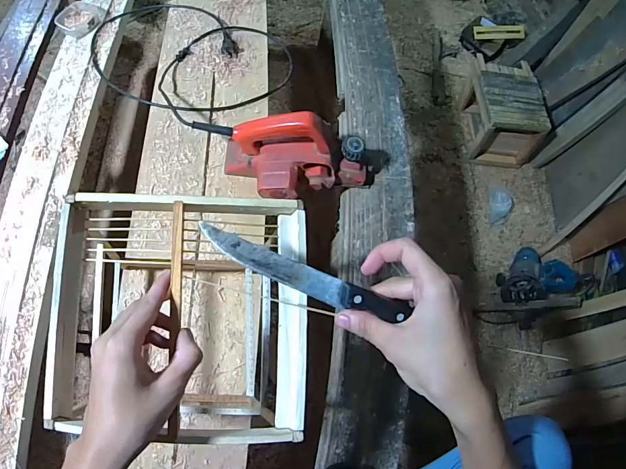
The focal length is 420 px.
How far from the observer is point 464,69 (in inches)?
63.62

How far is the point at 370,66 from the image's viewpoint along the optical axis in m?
0.89

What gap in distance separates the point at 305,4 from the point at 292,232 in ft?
5.21

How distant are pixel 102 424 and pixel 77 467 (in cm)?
4.2

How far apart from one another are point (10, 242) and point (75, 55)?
1.498ft

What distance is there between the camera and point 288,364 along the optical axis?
0.36 m

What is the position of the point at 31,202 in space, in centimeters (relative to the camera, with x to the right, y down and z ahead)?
(-51.0, -5.0, 62.8)

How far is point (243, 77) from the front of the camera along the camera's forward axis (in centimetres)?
82.8

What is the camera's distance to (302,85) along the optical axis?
1.34 m

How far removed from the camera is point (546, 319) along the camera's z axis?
4.598 feet

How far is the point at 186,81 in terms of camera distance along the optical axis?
780 millimetres

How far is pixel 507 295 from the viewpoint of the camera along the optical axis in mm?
1355

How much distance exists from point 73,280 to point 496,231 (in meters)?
1.47

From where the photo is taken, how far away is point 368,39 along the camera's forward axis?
91.6 cm

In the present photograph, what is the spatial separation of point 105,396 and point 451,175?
4.715ft

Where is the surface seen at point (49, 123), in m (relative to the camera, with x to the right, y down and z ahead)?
(-0.525, -0.223, 0.689)

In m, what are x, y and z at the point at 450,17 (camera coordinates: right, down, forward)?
(0.751, -1.004, 1.761)
